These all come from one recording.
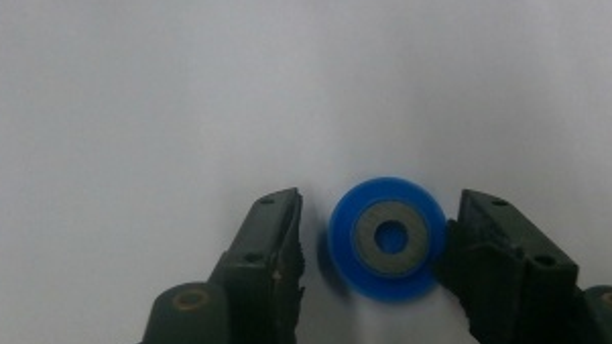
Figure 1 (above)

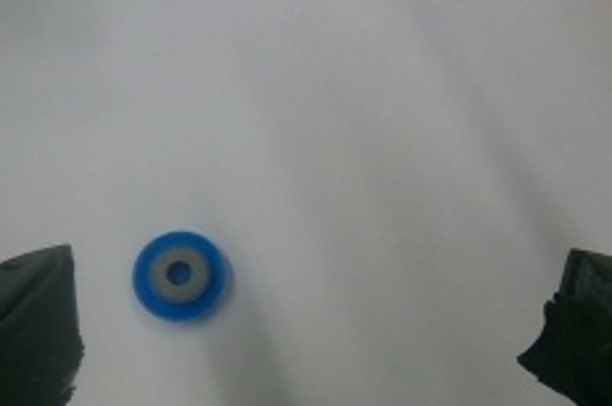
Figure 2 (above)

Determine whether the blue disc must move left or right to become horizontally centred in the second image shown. right
